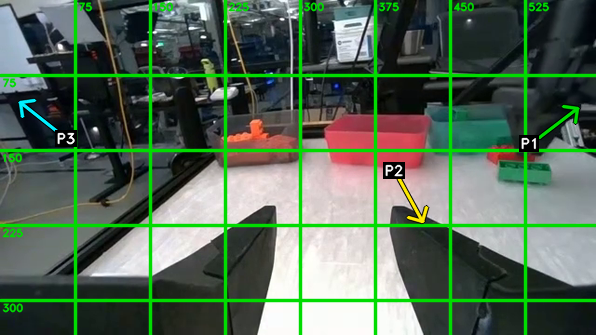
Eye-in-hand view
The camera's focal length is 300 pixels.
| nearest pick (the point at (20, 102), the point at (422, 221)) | the point at (422, 221) |
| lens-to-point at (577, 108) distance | 40.2 cm |
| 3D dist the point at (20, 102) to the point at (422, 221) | 361.7 cm |
